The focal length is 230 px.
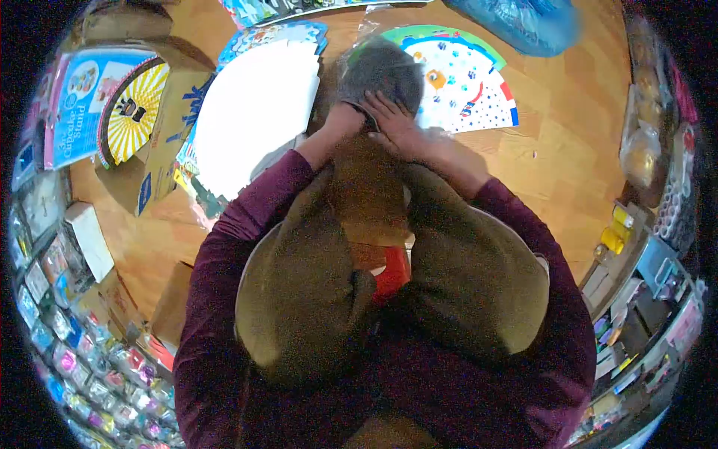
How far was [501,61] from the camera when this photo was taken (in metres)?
0.346

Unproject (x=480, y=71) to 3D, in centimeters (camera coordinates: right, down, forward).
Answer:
(25.6, -34.0, 36.5)

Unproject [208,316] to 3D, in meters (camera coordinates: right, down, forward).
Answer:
(-0.170, 0.097, 0.197)

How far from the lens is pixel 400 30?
325 mm

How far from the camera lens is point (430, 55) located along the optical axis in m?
0.354

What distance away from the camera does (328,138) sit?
332mm

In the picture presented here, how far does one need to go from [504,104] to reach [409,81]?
0.246m

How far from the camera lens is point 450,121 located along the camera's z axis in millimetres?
438

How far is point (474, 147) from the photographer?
48.1 centimetres

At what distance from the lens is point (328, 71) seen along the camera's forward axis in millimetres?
393

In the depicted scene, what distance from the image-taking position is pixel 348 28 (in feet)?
1.139

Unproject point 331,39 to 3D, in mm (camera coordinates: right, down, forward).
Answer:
(-65, -402, 364)

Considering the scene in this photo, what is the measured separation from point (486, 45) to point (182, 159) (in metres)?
0.773

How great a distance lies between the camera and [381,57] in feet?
1.177
